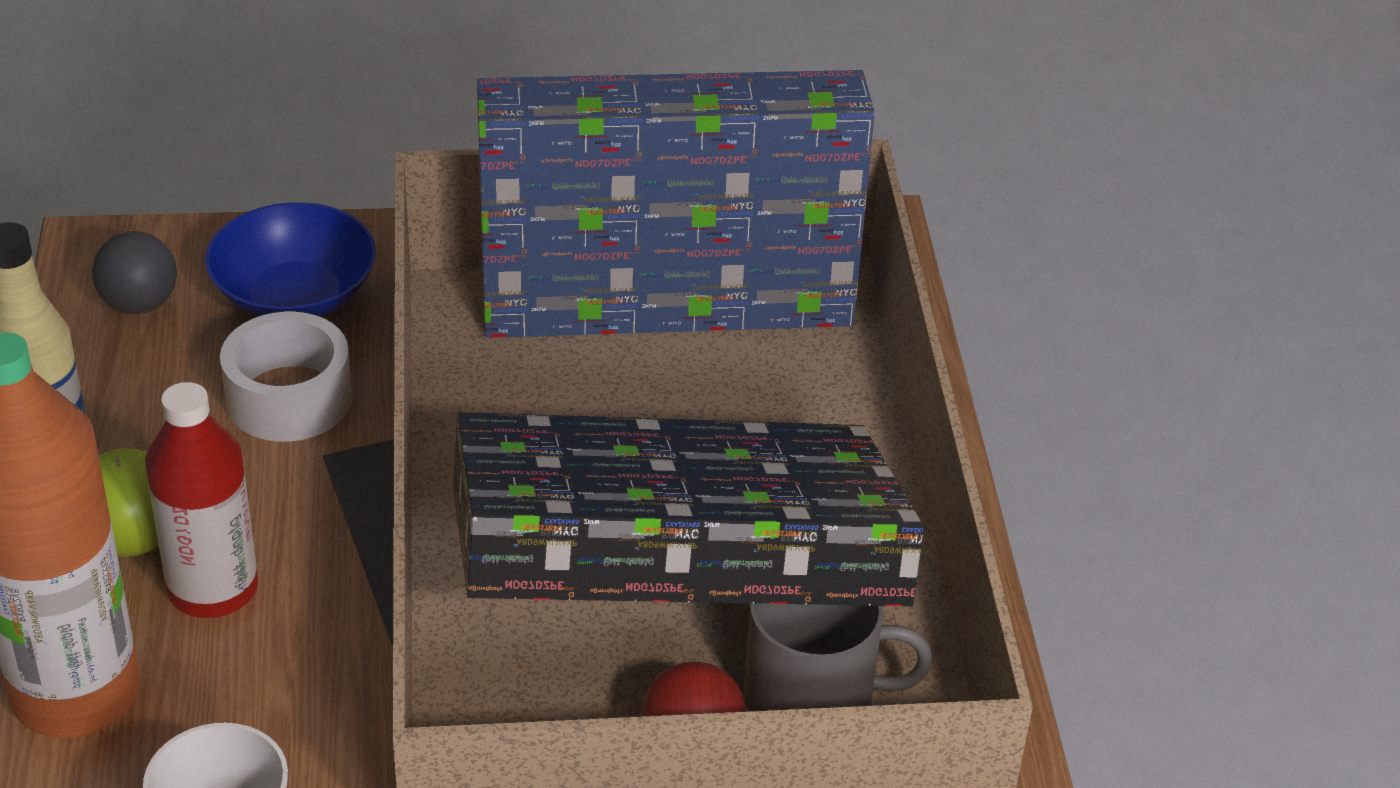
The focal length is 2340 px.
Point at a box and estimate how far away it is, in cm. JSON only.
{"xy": [680, 511], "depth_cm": 150.5}
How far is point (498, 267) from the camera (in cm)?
184.2
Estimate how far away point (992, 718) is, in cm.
147.8
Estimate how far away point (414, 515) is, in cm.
174.0
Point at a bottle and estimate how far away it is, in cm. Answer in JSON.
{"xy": [200, 508], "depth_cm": 158.8}
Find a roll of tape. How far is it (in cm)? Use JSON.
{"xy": [288, 402], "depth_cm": 177.0}
